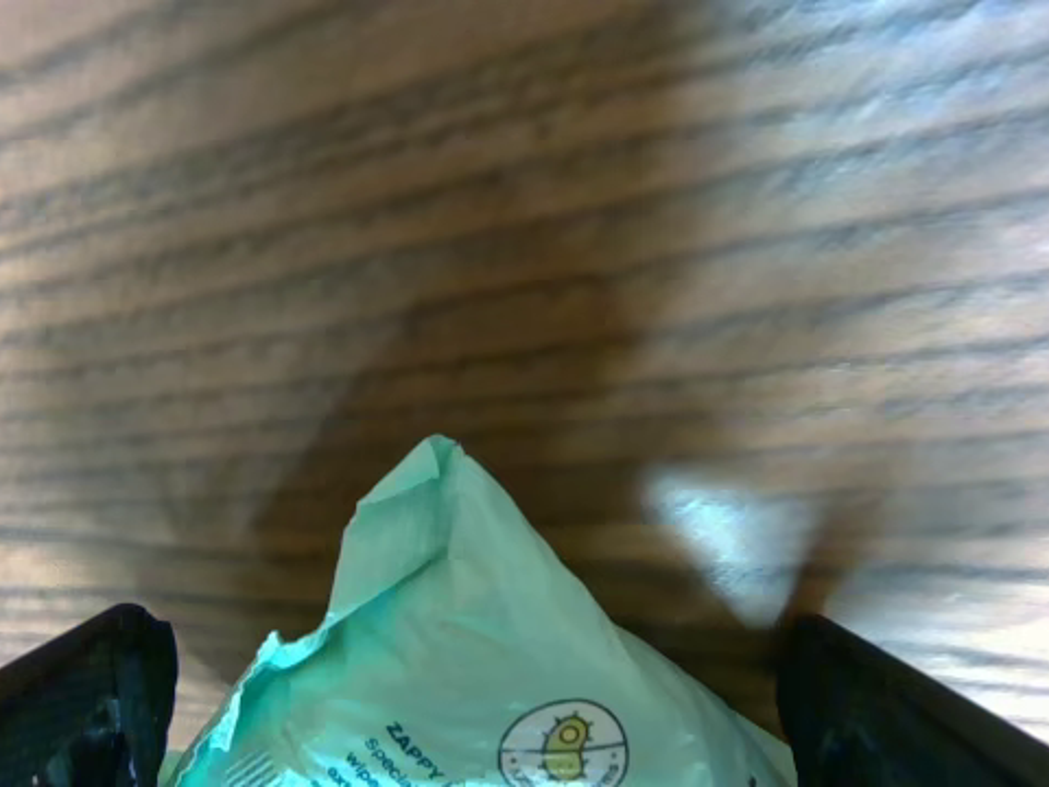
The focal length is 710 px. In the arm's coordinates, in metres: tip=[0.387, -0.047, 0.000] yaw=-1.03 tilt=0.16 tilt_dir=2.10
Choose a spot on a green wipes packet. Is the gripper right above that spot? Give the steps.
Green wipes packet: pixel (468, 678)
Spot straight below the gripper: (461, 646)
Error right in the picture ~ 0.003 m
Error up in the picture ~ 0.010 m (measured parallel to the ground, though from here the point appears below the landing spot)
Picture right, in the arm's axes = (cos(yaw), sin(yaw)) = (cos(-1.03), sin(-1.03)) = (0.515, -0.857)
Picture up, in the arm's axes = (-sin(yaw), cos(yaw)) = (0.857, 0.515)
Move = error right * picture right + error up * picture up = 0.003 * (0.515, -0.857) + 0.010 * (0.857, 0.515) = (0.010, 0.003) m
New position = tip + move = (0.387, -0.047) + (0.010, 0.003) = (0.397, -0.044) m
Length of the move = sqrt(0.010**2 + 0.003**2) = 0.010 m
Lined up (within 0.02 m)? 0.010 < 0.02, so yes
